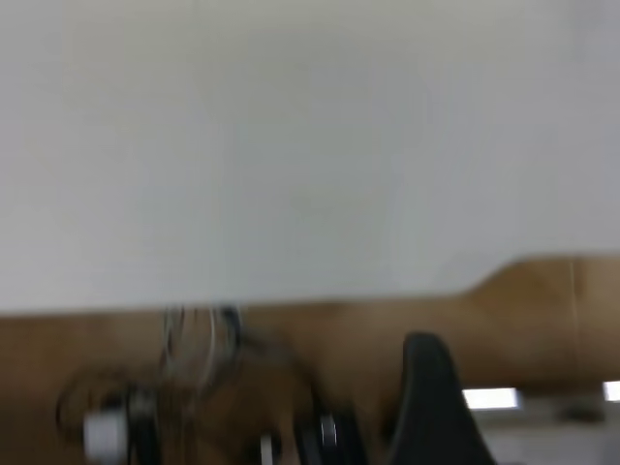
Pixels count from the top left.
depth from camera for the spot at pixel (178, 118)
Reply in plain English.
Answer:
It's roughly 0.454 meters from the lens.
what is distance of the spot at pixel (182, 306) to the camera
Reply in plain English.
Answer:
Looks like 0.450 meters.
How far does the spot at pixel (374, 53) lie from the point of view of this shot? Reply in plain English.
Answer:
Roughly 0.453 meters from the viewpoint.
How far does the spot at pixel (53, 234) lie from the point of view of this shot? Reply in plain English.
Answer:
I'd say 0.450 meters.
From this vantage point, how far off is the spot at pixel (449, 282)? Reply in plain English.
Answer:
I'd estimate 0.438 meters.
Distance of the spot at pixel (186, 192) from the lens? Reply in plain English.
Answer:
The spot at pixel (186, 192) sits about 0.449 meters away.
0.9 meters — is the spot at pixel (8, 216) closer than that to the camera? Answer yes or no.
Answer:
yes
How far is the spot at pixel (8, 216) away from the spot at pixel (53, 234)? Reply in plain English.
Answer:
It's about 0.038 meters.
